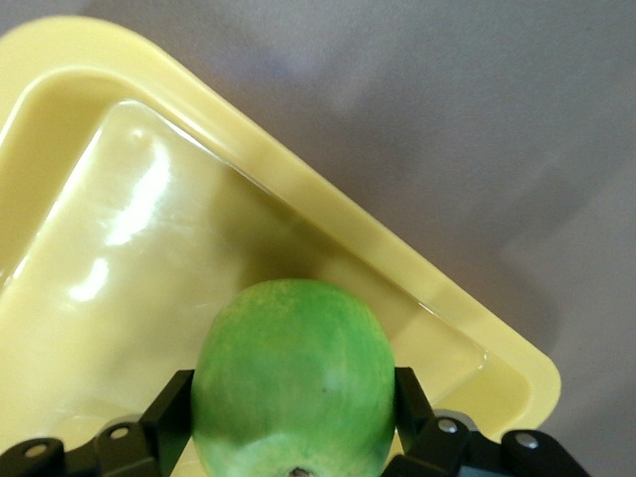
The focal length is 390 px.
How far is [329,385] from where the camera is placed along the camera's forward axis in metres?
0.122

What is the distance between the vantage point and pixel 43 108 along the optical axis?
11.4 cm

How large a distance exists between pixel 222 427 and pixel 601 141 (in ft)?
0.589

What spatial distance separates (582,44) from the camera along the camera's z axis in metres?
0.138

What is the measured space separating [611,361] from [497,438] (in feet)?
0.272

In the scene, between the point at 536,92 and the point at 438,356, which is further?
the point at 438,356

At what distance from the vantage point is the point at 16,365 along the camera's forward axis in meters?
0.191

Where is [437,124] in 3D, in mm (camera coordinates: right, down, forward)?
(45, -45, 149)

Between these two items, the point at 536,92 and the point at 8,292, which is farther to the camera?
the point at 8,292

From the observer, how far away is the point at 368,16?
5.13 inches

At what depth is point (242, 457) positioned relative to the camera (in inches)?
4.63

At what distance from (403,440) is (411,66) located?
132mm

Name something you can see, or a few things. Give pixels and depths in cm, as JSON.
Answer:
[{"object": "green apple", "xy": [292, 383], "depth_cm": 12.0}, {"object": "tray floor", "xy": [150, 230], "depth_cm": 16.0}]

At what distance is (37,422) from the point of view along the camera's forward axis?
8.31 inches

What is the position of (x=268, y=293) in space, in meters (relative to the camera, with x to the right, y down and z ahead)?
(-0.020, 0.020, 0.147)

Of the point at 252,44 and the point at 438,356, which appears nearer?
the point at 252,44

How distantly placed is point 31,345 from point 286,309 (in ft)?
0.460

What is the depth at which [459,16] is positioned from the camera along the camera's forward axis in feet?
0.432
